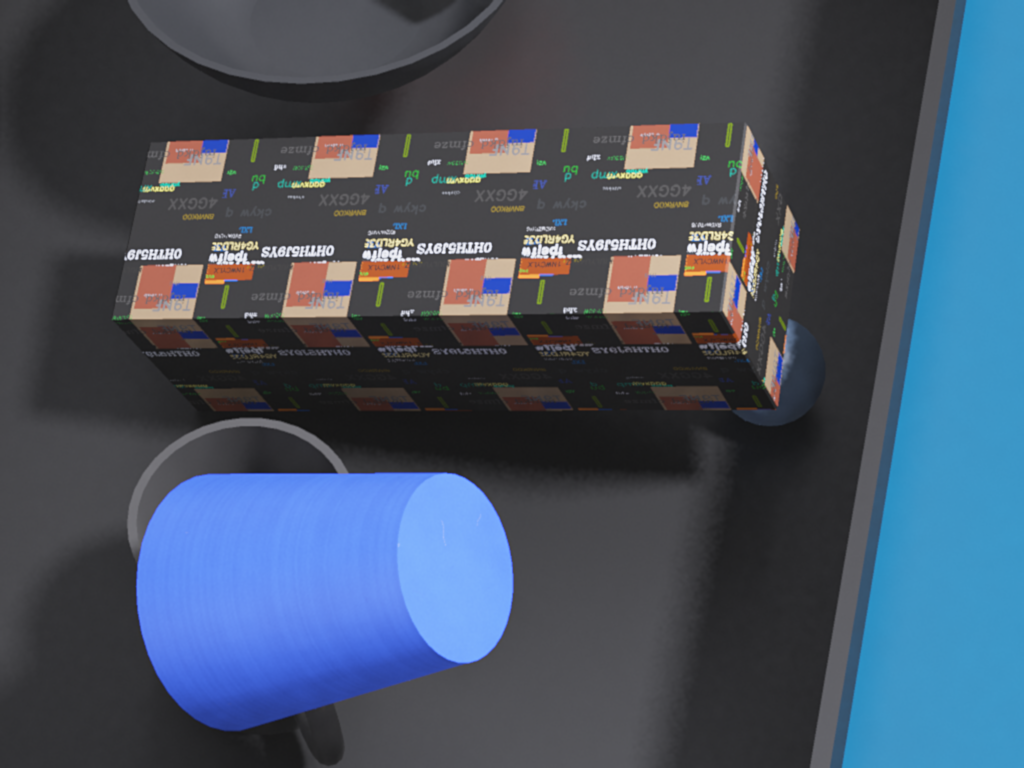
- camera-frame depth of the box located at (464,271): 106 centimetres
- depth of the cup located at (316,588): 93 centimetres
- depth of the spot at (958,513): 113 centimetres
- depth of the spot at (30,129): 124 centimetres
